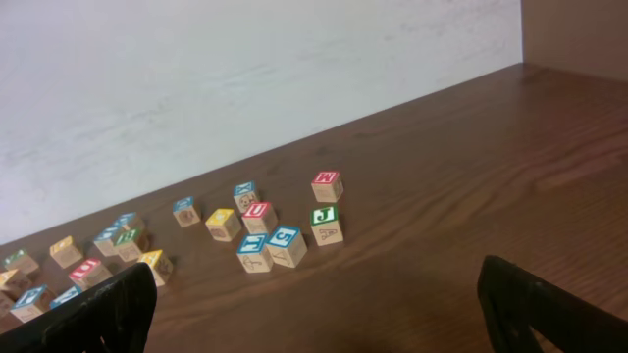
how far forward along the gripper's pointing direction is the green block at pixel x=324, y=216 relative to the finger tips
Answer: 23.1 cm.
Checking alignment with the green block at pixel x=324, y=216: does the arm go left or right?
Answer: Right.
